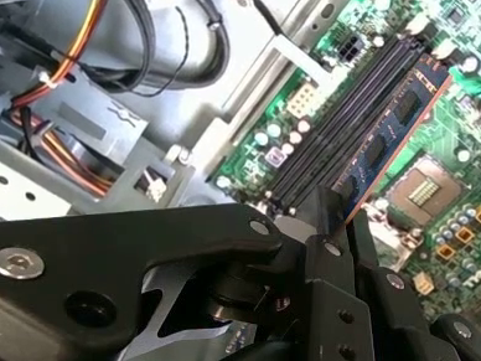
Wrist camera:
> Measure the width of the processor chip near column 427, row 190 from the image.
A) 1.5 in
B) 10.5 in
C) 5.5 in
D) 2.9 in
A)
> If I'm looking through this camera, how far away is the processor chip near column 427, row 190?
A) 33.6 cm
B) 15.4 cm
A)
